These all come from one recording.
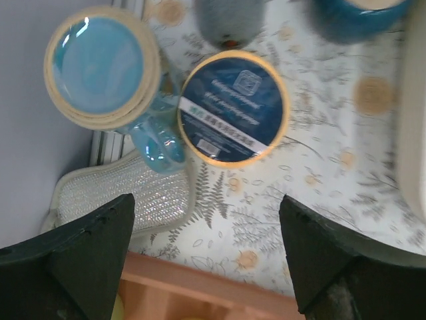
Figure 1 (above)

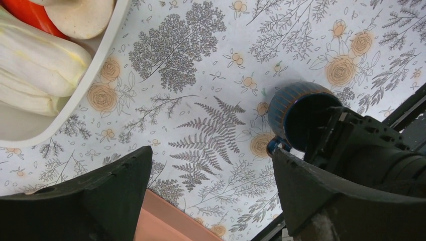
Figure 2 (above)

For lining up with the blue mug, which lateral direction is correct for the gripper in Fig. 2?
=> right
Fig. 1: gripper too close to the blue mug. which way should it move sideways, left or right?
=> right
